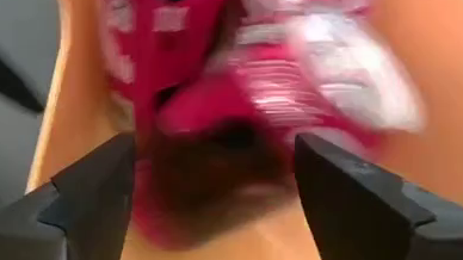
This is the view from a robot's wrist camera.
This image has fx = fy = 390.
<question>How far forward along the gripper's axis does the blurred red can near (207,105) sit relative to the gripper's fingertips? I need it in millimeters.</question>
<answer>Around 44 millimeters to go.</answer>
